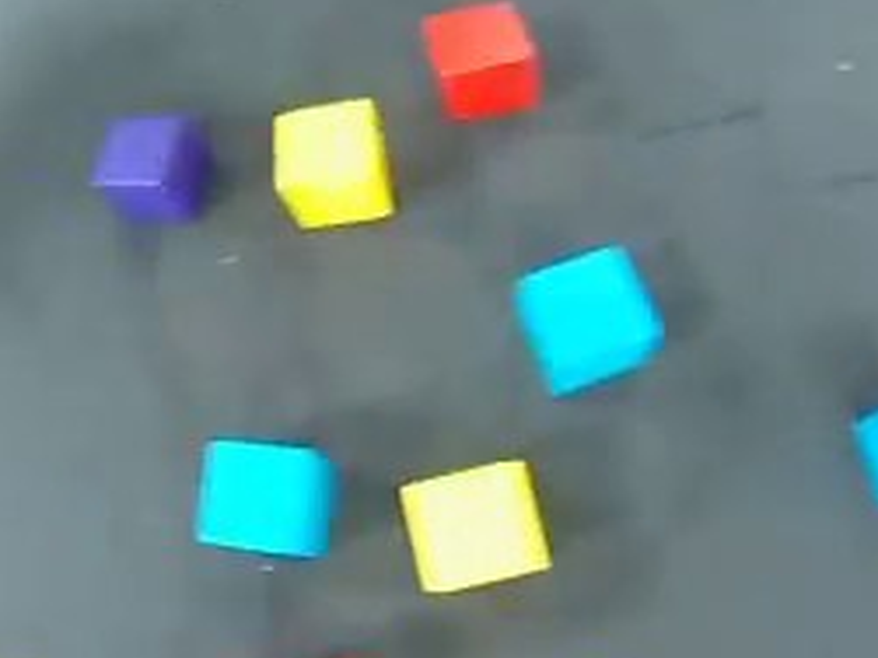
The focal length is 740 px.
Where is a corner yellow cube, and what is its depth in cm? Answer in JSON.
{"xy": [334, 180], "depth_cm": 22.2}
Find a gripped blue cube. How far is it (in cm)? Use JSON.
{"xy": [264, 495], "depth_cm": 20.4}
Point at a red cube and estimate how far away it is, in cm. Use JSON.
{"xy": [480, 50], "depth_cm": 22.1}
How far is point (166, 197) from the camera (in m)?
0.244
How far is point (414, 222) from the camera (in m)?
0.244
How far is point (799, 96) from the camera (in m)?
0.223
